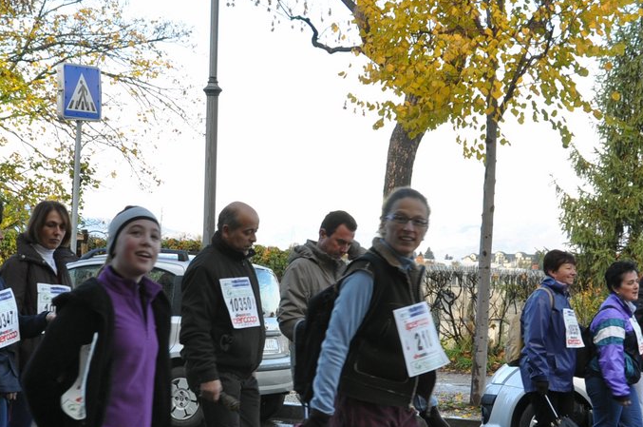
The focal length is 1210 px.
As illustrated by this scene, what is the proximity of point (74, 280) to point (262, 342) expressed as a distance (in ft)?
20.6

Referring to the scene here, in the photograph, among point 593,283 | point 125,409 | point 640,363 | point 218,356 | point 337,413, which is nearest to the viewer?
point 125,409

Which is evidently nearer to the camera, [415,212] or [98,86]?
[415,212]

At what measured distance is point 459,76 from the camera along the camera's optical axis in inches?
530

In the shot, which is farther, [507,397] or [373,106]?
[373,106]

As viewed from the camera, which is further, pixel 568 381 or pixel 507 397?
pixel 507 397

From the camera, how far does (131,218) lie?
4.33 m

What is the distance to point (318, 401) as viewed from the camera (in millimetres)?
4902

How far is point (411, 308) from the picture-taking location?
514 centimetres

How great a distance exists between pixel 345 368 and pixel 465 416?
8.44 metres

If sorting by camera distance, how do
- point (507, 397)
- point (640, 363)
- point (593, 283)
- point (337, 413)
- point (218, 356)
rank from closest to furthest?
point (337, 413) → point (218, 356) → point (640, 363) → point (507, 397) → point (593, 283)

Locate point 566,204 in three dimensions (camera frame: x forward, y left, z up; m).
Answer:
(41.83, -8.26, 0.26)

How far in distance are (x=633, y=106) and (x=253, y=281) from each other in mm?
37222

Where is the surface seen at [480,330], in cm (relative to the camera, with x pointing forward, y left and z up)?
(1390, -180, -134)

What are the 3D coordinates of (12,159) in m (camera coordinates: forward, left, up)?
(24.03, 6.21, 1.09)

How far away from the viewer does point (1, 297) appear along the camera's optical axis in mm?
6176

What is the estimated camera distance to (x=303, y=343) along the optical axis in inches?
219

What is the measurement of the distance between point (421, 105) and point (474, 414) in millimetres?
3495

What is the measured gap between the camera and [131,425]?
4.07 metres

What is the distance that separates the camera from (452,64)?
1342 centimetres

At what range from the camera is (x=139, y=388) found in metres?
4.15

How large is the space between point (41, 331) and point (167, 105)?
18389 mm

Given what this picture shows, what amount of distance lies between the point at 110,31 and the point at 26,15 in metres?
1.66
